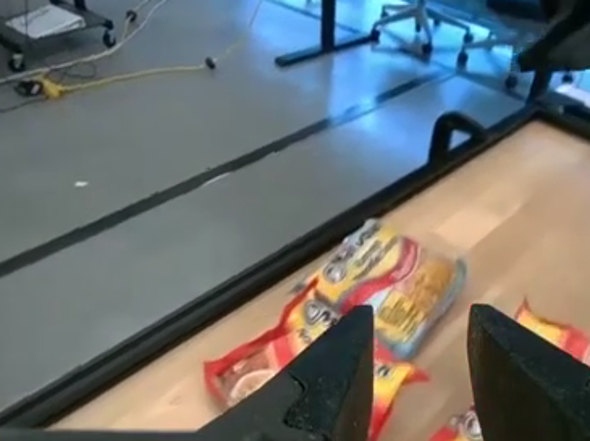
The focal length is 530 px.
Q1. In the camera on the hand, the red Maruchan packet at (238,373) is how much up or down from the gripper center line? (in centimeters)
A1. down by 17.7 cm

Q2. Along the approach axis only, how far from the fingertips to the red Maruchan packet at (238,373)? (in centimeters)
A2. 23.4 cm

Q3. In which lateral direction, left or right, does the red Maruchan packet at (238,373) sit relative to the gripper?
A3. left

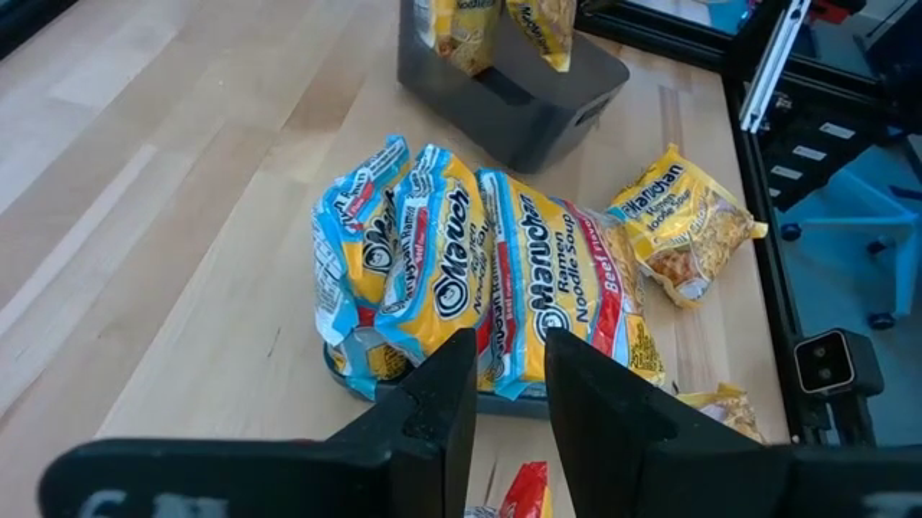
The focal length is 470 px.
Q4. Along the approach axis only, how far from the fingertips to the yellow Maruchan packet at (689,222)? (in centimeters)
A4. 30.3 cm

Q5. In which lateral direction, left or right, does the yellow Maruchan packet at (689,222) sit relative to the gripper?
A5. right

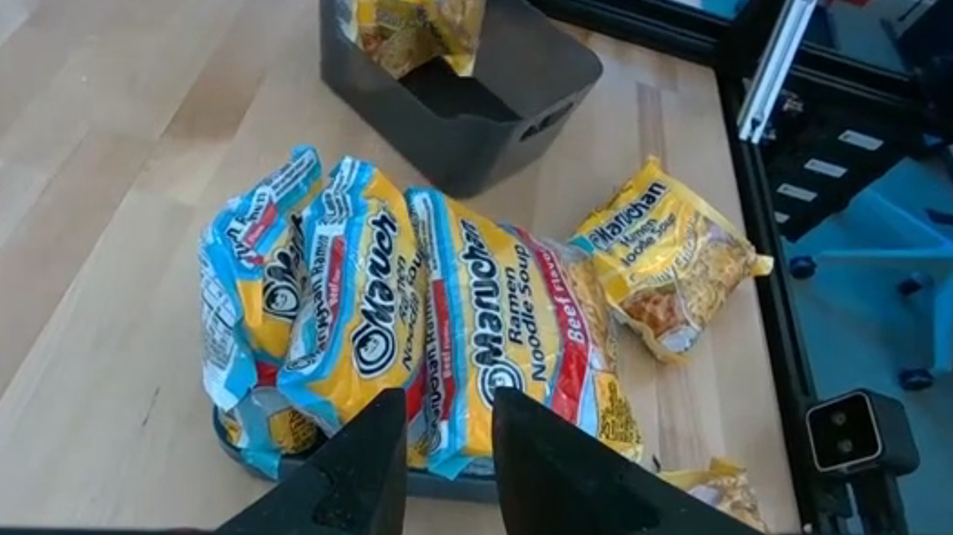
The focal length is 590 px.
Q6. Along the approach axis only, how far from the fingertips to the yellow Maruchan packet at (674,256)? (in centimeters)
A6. 30.3 cm

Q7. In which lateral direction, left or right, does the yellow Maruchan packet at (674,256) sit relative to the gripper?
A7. right

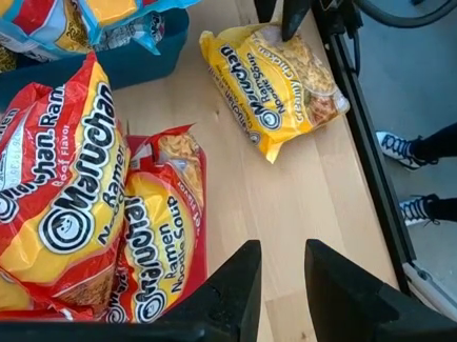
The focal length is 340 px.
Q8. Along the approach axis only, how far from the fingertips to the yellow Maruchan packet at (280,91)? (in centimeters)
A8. 24.8 cm

